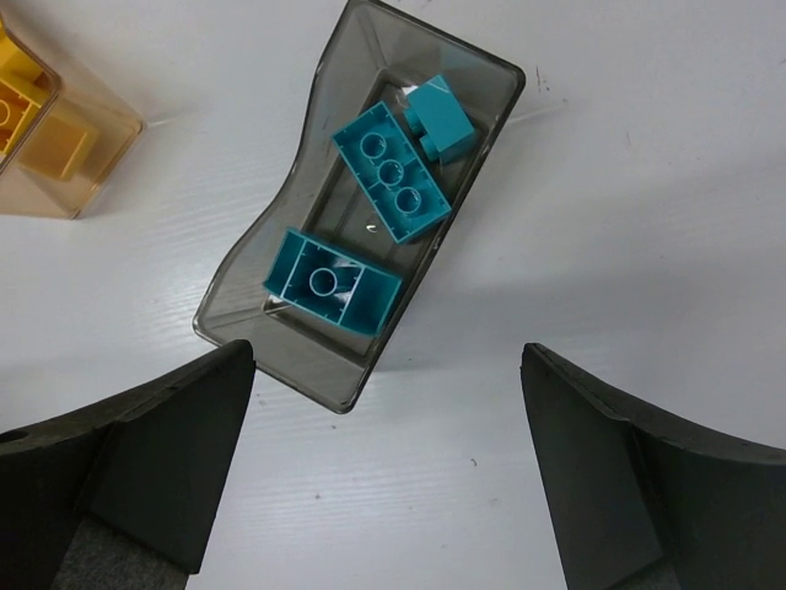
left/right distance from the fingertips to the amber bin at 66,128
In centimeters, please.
15.7 left
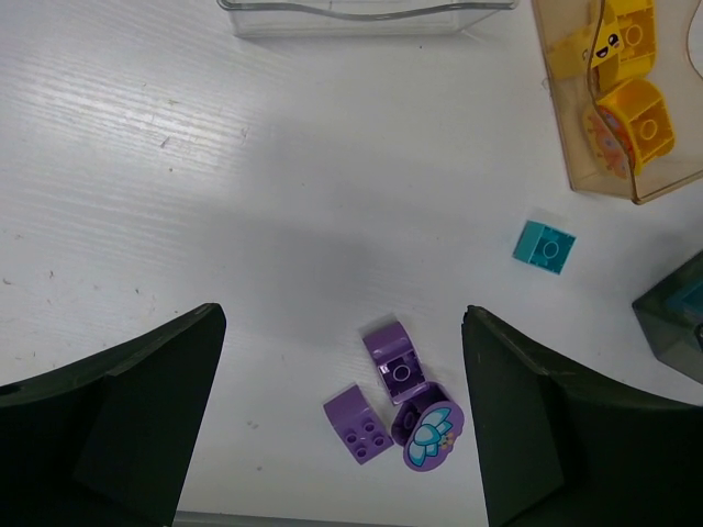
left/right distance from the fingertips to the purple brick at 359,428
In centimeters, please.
1.2 right
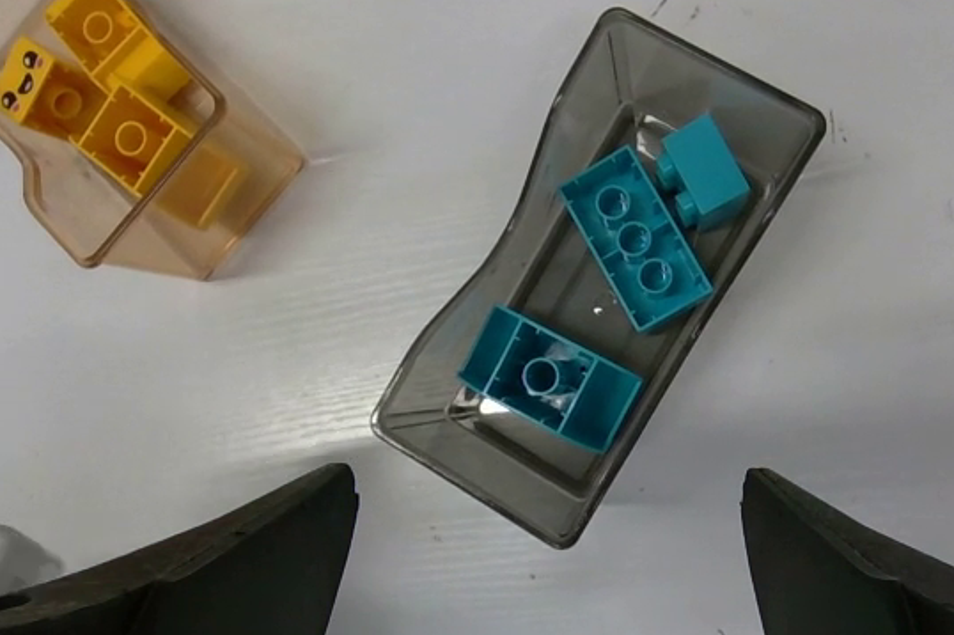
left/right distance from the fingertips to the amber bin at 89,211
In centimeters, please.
19.0 left
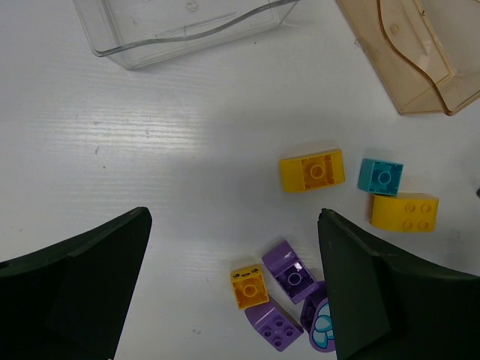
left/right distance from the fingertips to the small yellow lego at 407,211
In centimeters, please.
16.1 right
